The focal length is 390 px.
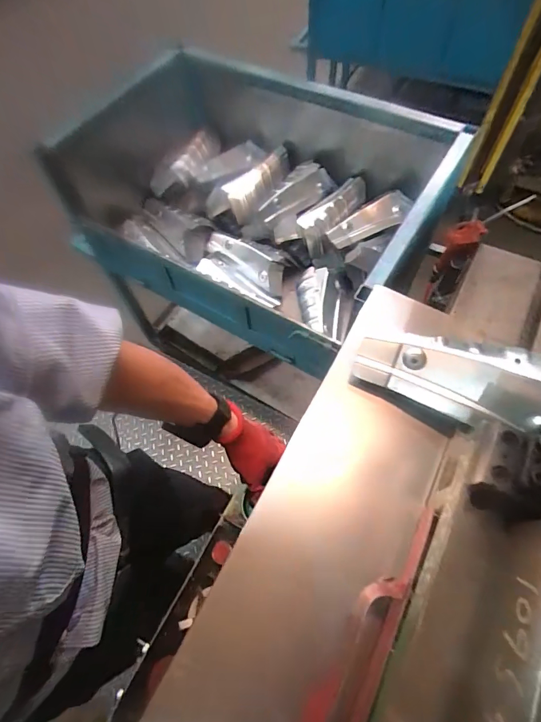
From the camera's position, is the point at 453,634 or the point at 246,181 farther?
the point at 246,181

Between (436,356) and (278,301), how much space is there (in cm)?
72.9

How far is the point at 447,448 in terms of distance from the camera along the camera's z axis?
0.560m

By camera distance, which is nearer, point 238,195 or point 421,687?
point 421,687

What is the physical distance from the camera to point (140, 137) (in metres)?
1.296

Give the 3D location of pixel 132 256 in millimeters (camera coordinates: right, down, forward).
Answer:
(-448, -340, 1250)

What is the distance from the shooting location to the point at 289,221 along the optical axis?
4.313 ft

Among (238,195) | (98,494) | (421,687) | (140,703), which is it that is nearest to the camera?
(421,687)

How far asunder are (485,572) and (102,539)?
0.390 m

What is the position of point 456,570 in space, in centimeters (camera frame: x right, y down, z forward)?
(18.4, 20.6, 38.1)

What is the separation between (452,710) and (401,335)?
1.403ft

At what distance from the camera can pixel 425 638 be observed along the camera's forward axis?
1.194ft

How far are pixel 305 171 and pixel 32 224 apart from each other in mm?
966

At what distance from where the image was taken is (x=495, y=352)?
0.546m

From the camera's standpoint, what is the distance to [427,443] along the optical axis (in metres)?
0.568

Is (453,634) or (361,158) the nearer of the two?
(453,634)

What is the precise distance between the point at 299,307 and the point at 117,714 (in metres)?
1.051

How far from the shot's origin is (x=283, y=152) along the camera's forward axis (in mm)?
1515

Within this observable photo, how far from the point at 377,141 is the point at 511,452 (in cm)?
119.2

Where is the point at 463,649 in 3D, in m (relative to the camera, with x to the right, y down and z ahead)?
(0.173, 0.258, 0.345)

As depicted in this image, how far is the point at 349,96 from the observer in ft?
3.870

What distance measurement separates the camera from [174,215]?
1.365 m

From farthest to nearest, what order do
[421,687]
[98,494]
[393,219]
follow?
[393,219] > [98,494] > [421,687]
